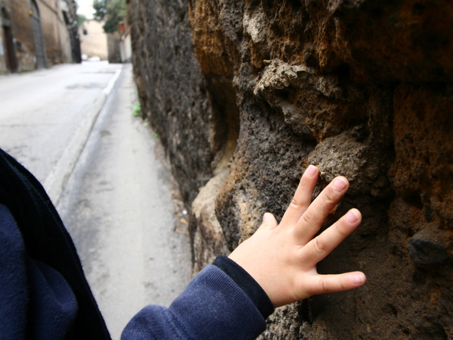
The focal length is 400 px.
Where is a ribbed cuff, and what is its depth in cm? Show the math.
Pixel: (246, 284)
Endpoints: (219, 256), (272, 311)
Size in pixels = sqrt((272 - 219)**2 + (311 - 256)**2) = 76 px
Real size ~ 7.1 cm
Depth = focal length * real size / size in pixels = 400 * 7.1 / 76 = 37.4 cm
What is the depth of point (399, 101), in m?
0.31
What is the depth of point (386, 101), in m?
0.32
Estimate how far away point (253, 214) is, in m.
0.50
